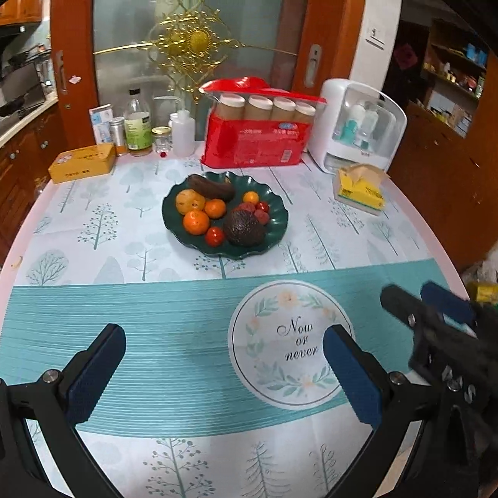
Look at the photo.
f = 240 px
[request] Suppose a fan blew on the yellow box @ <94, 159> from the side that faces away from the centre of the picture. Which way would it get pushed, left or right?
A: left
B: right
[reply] B
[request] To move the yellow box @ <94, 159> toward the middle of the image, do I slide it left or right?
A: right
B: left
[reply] A
